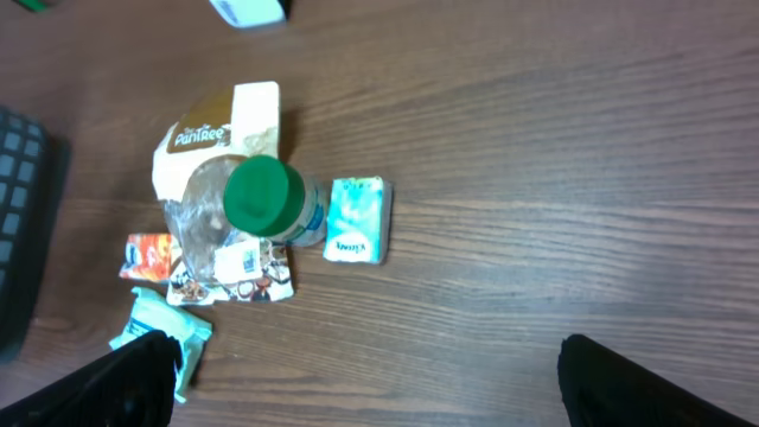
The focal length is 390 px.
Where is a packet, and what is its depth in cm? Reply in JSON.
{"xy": [154, 314], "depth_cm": 40.2}
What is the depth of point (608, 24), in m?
0.316
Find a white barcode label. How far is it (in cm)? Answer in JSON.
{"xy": [238, 256], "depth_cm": 37.4}
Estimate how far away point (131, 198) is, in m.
0.501
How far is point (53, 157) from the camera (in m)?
0.555
